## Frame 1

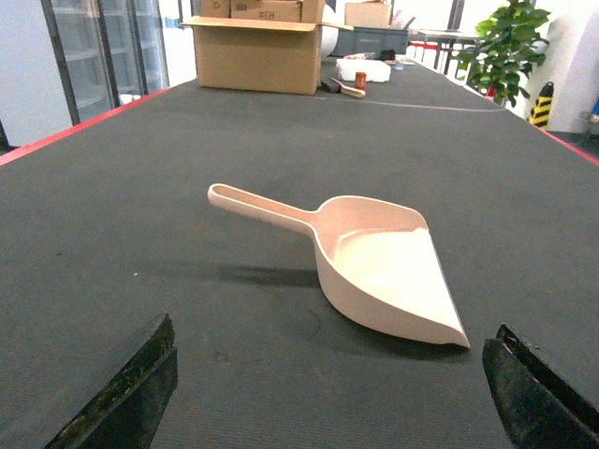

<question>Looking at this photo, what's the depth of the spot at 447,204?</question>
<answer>663 mm.</answer>
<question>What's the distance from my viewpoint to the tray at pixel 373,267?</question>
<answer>460 mm.</answer>
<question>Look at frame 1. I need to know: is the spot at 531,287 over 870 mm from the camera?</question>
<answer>No.</answer>
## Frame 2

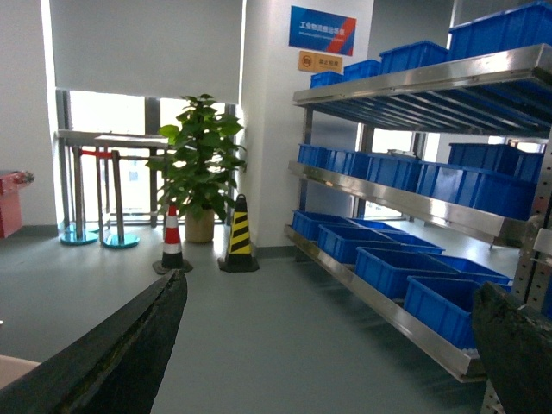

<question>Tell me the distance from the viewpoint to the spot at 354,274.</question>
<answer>2054 mm.</answer>
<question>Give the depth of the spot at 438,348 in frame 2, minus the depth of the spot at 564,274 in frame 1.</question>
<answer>983 mm.</answer>
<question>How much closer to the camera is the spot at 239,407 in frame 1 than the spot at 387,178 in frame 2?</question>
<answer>1528 mm.</answer>
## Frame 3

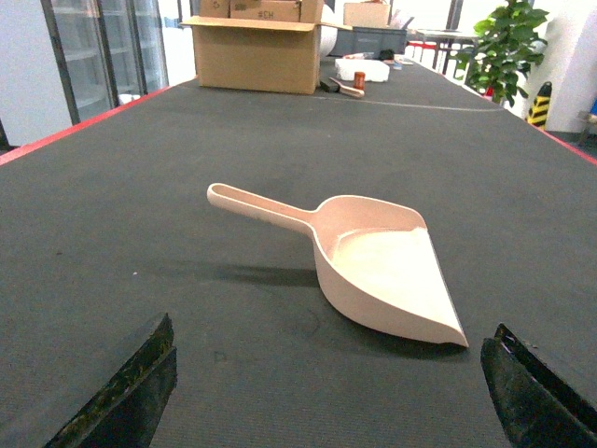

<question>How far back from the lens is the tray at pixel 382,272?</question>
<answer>451 mm.</answer>
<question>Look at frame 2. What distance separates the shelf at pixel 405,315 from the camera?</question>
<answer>1652 mm.</answer>
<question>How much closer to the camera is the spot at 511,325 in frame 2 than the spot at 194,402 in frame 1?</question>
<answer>219 mm.</answer>
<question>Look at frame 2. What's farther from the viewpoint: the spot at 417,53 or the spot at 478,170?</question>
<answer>The spot at 417,53.</answer>
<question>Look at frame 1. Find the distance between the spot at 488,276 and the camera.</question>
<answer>468 mm.</answer>
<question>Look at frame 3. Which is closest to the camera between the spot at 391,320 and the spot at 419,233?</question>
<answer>The spot at 391,320.</answer>
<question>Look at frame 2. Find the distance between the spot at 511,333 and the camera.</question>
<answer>81 mm.</answer>
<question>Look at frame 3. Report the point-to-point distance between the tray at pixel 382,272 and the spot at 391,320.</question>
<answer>95 mm.</answer>
